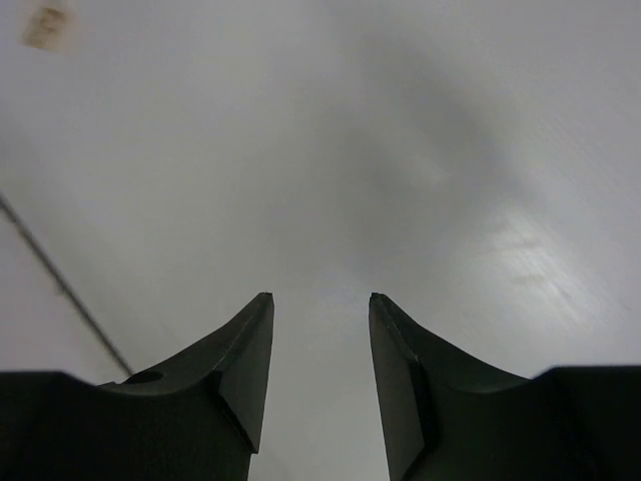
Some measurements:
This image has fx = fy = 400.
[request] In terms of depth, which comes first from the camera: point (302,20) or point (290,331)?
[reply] point (302,20)
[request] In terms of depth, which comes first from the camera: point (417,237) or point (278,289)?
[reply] point (417,237)
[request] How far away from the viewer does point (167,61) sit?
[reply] around 35.8 cm
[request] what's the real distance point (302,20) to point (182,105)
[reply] around 13.4 cm
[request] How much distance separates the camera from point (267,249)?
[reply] around 36.1 cm
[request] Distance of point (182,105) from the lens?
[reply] around 36.2 cm
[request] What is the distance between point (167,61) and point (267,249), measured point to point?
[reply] around 19.5 cm
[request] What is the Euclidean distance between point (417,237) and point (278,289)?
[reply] around 13.5 cm
